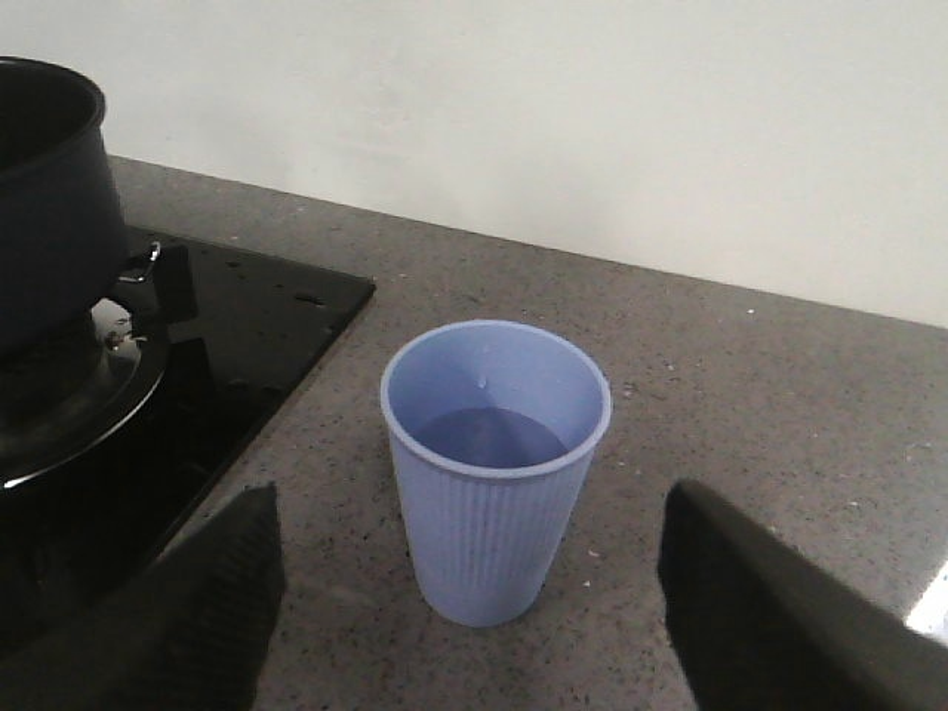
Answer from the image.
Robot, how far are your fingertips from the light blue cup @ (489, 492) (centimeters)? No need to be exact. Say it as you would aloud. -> Twelve centimetres
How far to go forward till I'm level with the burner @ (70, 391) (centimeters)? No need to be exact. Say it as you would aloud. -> Twenty-five centimetres
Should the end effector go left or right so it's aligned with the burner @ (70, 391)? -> Left
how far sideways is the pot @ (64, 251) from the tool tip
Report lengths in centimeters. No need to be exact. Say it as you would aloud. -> Eighteen centimetres left
